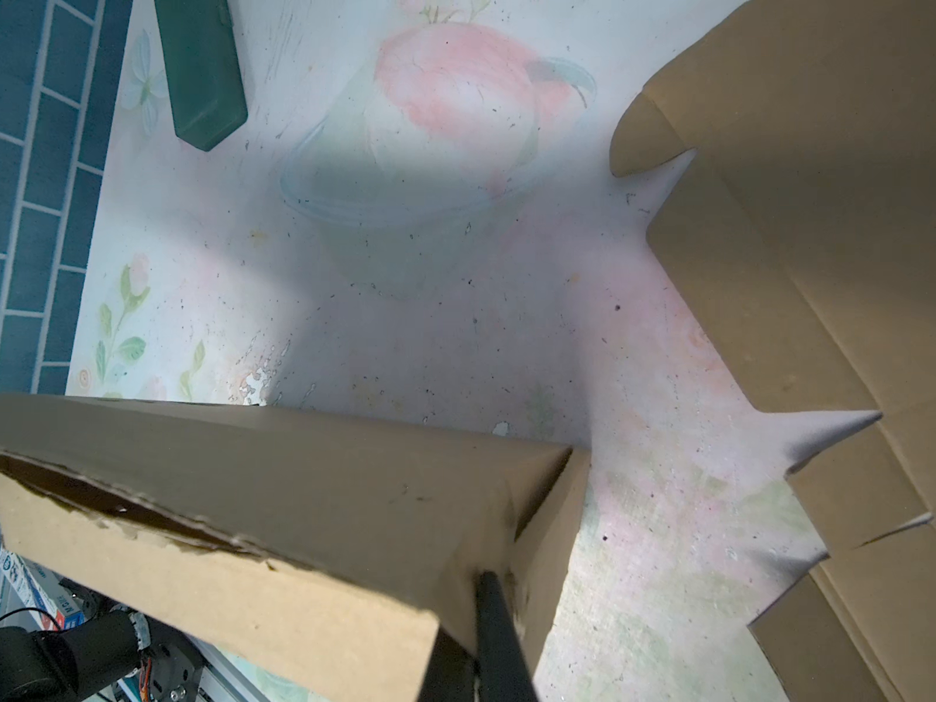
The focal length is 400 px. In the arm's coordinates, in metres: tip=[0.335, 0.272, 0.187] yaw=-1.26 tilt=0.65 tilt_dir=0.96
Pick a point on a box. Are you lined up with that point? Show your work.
Box: pixel (838, 225)
Where the gripper would land if lowered straight down: (581, 461)
Gap right in the picture ~ 0.130 m
Gap up in the picture ~ 0.122 m
Picture right, in the arm's axes = (cos(yaw), sin(yaw)) = (cos(-1.26), sin(-1.26)) = (0.306, -0.952)
Picture up, in the arm's axes = (-sin(yaw), cos(yaw)) = (0.952, 0.306)
Move = gap right * picture right + gap up * picture up = 0.130 * (0.306, -0.952) + 0.122 * (0.952, 0.306) = (0.156, -0.086) m
New position = tip + move = (0.335, 0.272) + (0.156, -0.086) = (0.491, 0.186) m
Distance to move = sqrt(0.156**2 + (-0.086)**2) = 0.178 m
Lined up (within 0.02 m)? 0.178 >= 0.02, so no
